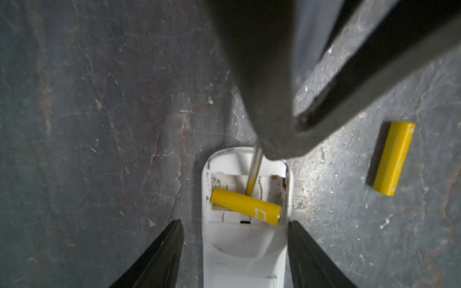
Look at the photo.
[INFO] the yellow battery at (401, 131) left-right relation to gripper: right
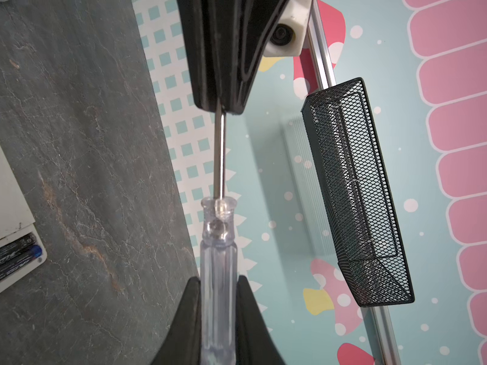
[INFO] the dark battery at (13, 248) left-right relation to gripper: left
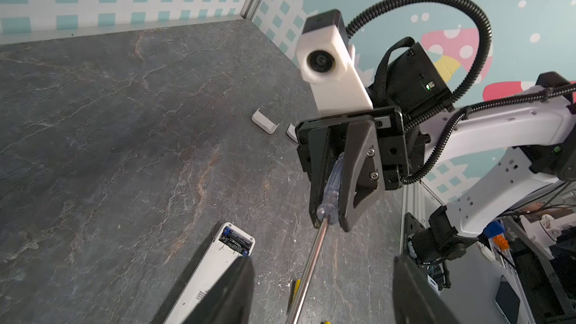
[INFO] the white remote control at (231, 244) left-right relation to gripper: left
